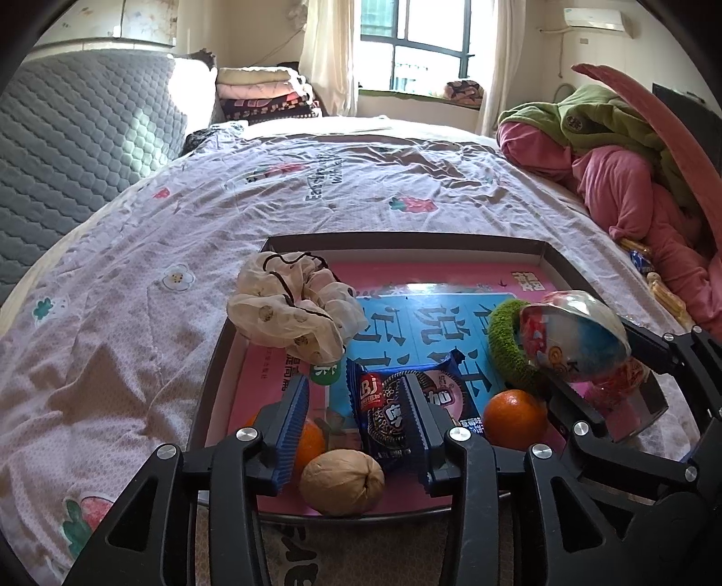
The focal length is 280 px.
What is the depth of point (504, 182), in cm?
49.4
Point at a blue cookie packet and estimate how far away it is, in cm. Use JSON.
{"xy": [381, 414], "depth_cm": 12.3}
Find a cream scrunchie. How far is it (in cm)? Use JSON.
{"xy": [289, 311], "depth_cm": 13.6}
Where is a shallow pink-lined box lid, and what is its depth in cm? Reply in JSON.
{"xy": [451, 257], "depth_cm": 26.4}
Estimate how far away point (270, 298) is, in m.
0.141
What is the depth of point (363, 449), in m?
0.119
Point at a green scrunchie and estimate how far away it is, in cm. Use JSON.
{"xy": [506, 346], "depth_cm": 16.0}
